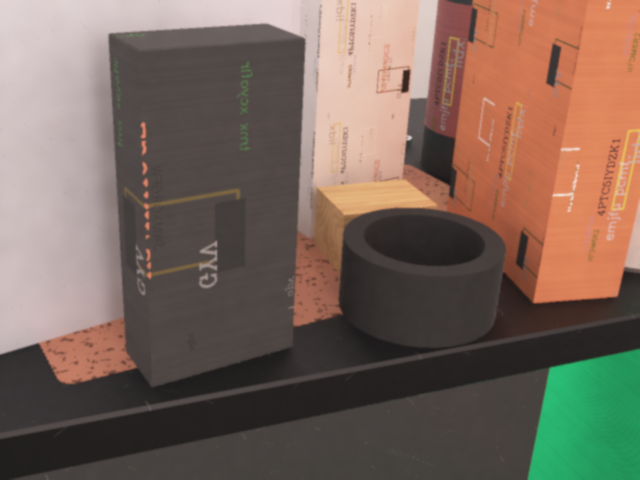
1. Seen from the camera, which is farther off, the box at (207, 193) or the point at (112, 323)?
point at (112, 323)
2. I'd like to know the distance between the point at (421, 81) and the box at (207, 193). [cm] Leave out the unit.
326.8
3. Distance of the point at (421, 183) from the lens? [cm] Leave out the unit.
74.5
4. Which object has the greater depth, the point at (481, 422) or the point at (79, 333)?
point at (481, 422)
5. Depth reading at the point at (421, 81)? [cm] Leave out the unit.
357.8
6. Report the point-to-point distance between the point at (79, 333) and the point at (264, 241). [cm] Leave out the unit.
13.2
